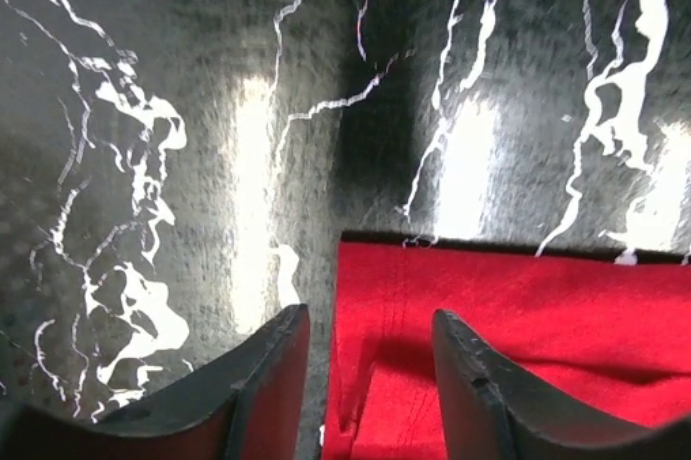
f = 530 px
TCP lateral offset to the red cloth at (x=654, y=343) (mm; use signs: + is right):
+113
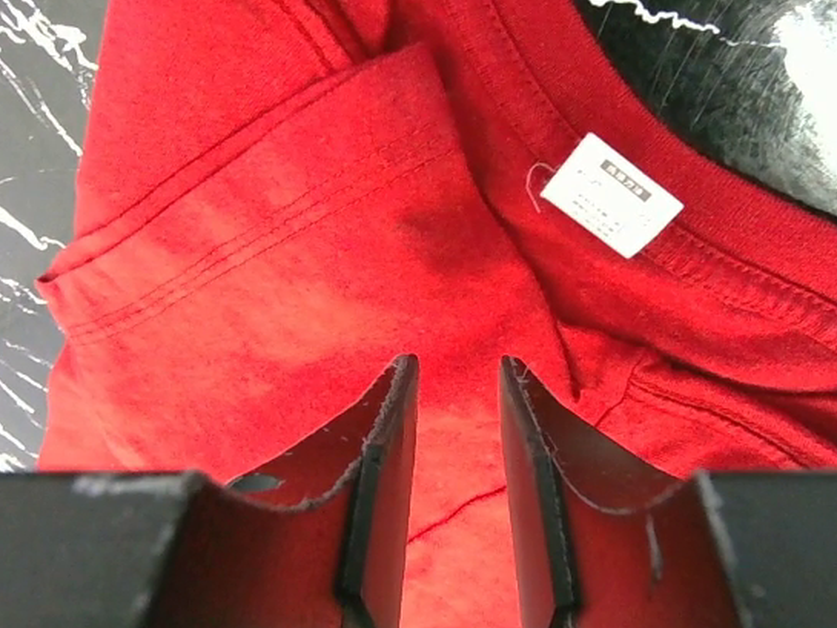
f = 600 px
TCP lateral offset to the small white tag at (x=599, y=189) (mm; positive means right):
+32
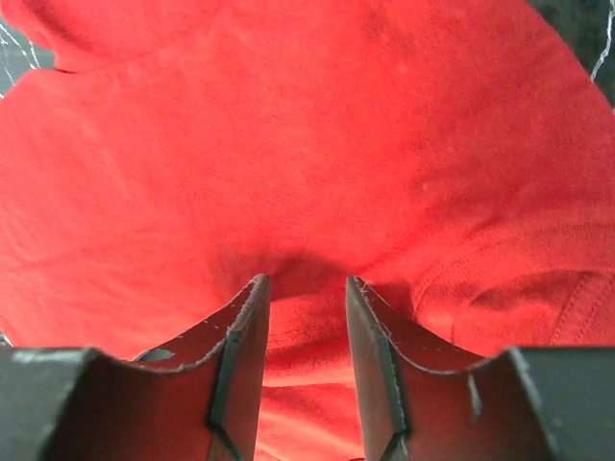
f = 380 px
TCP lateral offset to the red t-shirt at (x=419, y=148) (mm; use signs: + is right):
+47
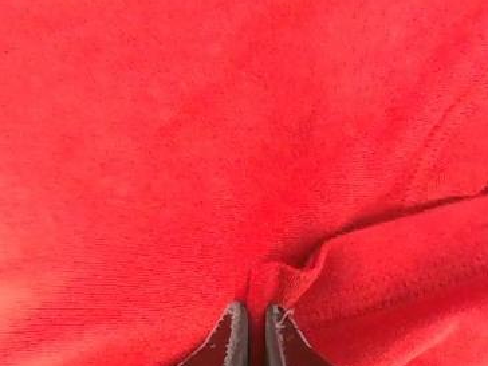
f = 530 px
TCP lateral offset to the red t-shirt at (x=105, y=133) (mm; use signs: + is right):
-44
